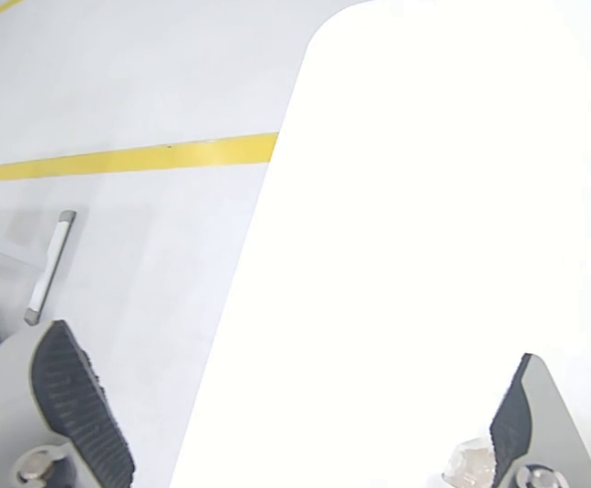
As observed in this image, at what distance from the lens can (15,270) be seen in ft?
6.09

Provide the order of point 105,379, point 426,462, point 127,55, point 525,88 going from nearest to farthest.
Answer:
point 426,462, point 525,88, point 105,379, point 127,55

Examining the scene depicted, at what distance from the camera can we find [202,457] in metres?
0.37

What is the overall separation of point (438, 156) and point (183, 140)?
138.8 centimetres

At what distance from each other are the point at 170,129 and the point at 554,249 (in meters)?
1.59

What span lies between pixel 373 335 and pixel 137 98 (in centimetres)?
183.0

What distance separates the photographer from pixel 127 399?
1268 mm

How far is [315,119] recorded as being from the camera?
46.9 centimetres

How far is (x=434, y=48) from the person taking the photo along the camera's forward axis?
1.412 feet

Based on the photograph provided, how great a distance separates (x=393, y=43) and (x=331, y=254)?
22.0 centimetres

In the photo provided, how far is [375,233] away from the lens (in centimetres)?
37.9

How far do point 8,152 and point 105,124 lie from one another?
2.505 feet

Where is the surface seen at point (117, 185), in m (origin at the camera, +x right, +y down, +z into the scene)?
(-0.676, -0.218, 1.729)

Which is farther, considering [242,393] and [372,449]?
[242,393]

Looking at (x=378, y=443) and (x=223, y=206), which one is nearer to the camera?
(x=378, y=443)

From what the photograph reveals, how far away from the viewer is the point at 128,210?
5.378ft

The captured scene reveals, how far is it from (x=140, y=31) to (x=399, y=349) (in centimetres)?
217.4

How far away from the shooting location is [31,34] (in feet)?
9.09

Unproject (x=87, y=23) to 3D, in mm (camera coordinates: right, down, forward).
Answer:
(-1053, -1104, 2421)

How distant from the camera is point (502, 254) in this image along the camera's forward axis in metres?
0.32

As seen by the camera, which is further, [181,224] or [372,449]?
[181,224]

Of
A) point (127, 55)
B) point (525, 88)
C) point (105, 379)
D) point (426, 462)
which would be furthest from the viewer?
point (127, 55)

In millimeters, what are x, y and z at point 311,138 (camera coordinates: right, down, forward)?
(16, -102, 460)
